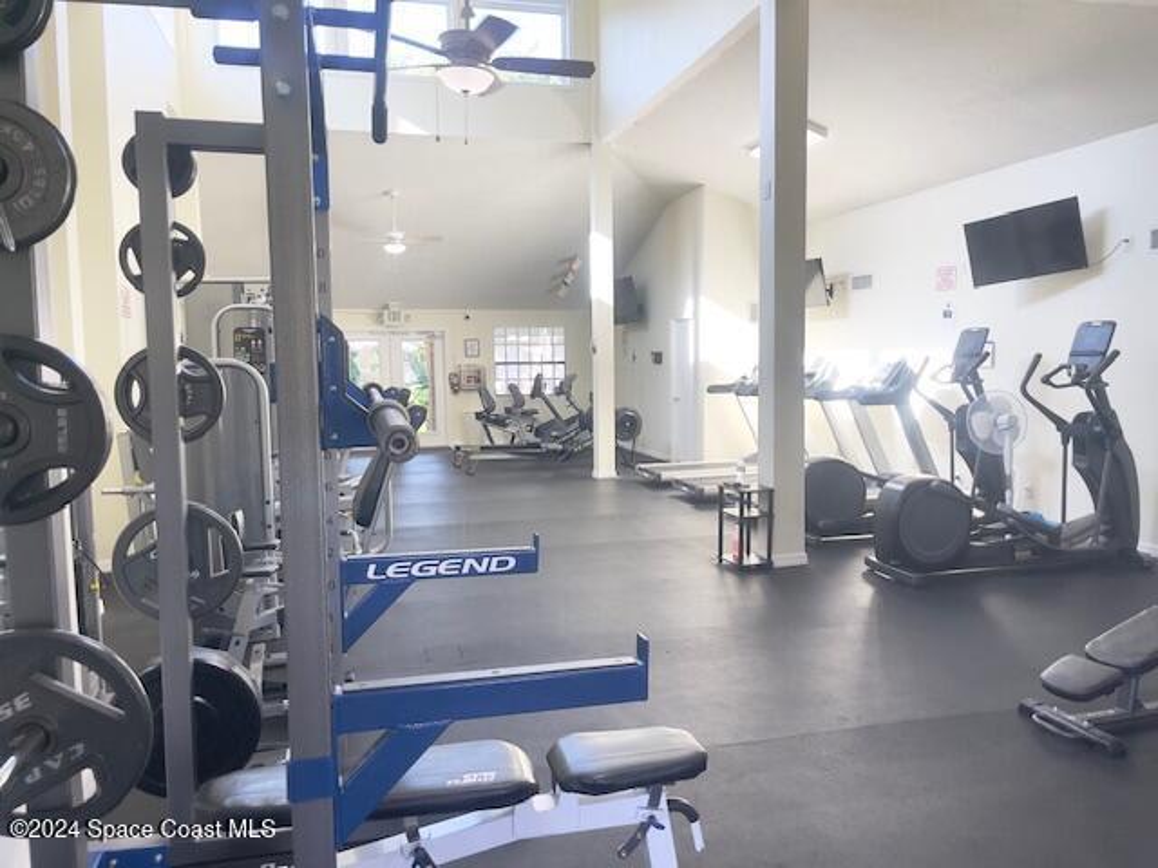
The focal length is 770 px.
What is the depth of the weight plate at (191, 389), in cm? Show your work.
Endpoints: (113, 394), (225, 394)
True size ≈ 28.4 cm
Size in pixels = 225 - 113 = 112 px
Depth = focal length · true size / size in pixels = 770 · 28.4 / 112 = 195.2 cm
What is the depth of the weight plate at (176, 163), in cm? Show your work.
Endpoints: (120, 158), (196, 176)
True size ≈ 17.6 cm
Size in pixels = √((196 - 120)² + (176 - 158)²) = 78 px
Depth = focal length · true size / size in pixels = 770 · 17.6 / 78 = 173.7 cm
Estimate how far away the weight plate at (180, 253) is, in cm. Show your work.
Endpoints: (117, 259), (206, 259)
True size ≈ 21.4 cm
Size in pixels = 206 - 117 = 89 px
Depth = focal length · true size / size in pixels = 770 · 21.4 / 89 = 185.1 cm
